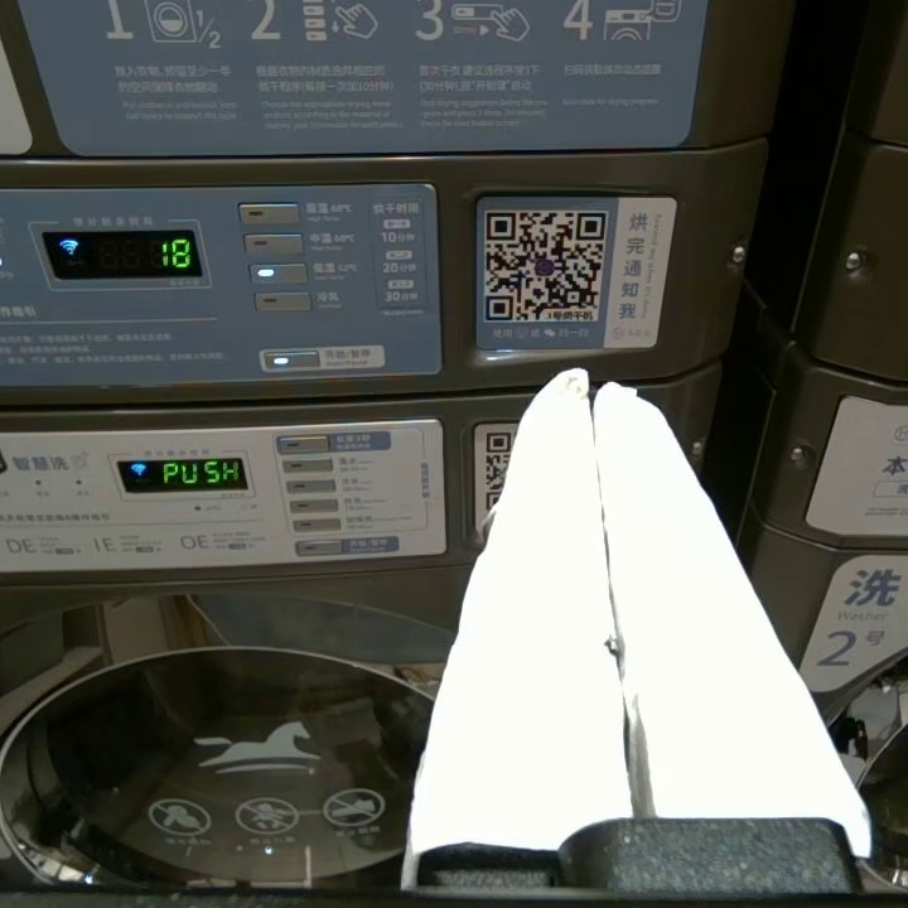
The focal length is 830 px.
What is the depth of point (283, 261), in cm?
39.4
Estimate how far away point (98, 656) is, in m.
0.565
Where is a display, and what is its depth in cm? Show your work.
Location: (102, 254)
Edges: (49, 256), (199, 252)
Apparent size = sqrt((199 - 49)^2 + (256 - 252)^2) = 150 px
Actual size ≈ 6.8 cm
Distance from the camera = focal length * actual size / apparent size = 830 * 6.8 / 150 = 37.6 cm
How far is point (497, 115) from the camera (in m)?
0.368
